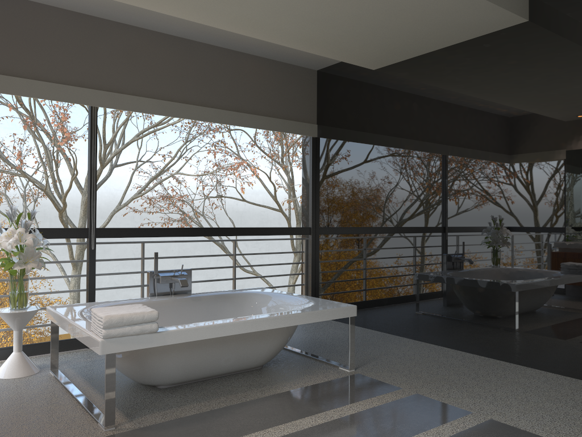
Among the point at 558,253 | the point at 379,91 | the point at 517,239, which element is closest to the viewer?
the point at 558,253

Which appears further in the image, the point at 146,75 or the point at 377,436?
the point at 146,75

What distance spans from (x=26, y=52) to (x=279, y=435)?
12.0 feet

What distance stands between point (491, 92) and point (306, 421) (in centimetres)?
310

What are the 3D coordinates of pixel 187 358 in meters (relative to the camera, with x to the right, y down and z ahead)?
(-0.68, 0.96, 3.35)

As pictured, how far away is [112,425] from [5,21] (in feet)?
11.0

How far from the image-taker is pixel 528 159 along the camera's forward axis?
13.3 ft

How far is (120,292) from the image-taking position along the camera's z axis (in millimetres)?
6028

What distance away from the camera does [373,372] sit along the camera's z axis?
3.86 meters

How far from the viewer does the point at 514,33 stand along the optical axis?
416cm

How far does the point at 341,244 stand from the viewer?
578 centimetres

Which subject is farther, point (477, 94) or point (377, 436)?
point (477, 94)

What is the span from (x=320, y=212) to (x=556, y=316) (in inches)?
114

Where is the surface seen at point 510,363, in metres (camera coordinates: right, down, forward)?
(1.81, 1.23, 4.14)

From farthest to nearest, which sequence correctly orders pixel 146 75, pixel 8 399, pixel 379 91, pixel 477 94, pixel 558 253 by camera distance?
pixel 379 91 > pixel 146 75 > pixel 477 94 > pixel 558 253 > pixel 8 399

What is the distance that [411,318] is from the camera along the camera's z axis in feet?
16.3

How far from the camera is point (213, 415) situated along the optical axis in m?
2.99

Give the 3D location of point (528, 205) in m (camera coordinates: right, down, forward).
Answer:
(1.91, -0.06, 4.05)

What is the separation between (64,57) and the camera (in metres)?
4.41

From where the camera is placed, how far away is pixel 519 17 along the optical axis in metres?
4.00

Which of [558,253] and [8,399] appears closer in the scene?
[8,399]

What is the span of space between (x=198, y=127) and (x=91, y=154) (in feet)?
50.5

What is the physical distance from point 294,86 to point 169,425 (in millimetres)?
4179
